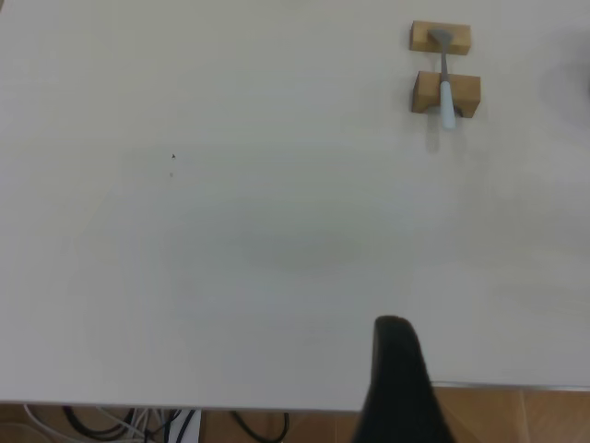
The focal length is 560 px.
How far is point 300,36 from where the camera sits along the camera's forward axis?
0.62m

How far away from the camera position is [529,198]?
0.54 m

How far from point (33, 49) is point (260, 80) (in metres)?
0.25

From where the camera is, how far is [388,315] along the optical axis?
1.608 feet

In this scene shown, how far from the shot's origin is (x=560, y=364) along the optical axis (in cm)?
47.4

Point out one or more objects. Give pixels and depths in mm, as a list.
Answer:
- spoon (445,85): 545 mm

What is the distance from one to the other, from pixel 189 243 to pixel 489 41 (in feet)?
1.28

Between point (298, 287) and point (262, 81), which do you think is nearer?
point (298, 287)

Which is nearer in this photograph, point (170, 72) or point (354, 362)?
point (354, 362)

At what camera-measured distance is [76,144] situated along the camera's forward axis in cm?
56.0

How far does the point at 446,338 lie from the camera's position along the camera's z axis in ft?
1.58

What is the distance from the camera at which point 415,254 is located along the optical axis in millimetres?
515

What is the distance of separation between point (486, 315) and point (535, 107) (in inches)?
9.17

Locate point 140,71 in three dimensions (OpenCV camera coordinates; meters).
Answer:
(-0.168, -0.165, 0.598)

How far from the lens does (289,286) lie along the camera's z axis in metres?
0.50

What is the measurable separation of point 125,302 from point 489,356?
31.4 cm

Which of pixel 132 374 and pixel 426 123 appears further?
pixel 426 123

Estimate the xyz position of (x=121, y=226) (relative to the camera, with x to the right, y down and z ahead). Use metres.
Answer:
(-0.166, -0.001, 0.523)
